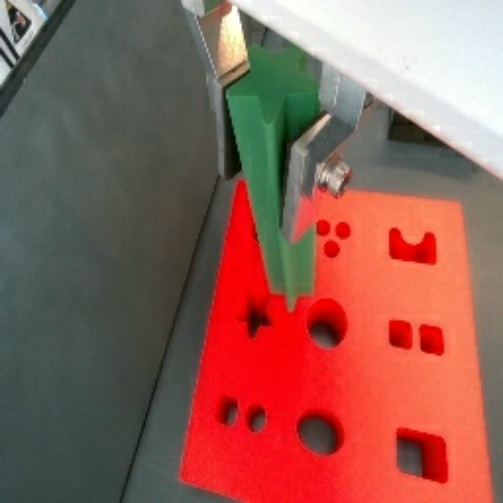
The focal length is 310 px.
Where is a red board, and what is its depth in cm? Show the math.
Location: (397, 370)
Endpoints: (207, 343), (474, 343)
Size in pixels = 474 - 207 = 267 px
Real size ≈ 22.9 cm
Depth = focal length · real size / size in pixels = 310 · 22.9 / 267 = 26.6 cm
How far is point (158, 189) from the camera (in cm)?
35.3
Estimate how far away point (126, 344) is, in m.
0.311
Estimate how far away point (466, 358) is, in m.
0.251
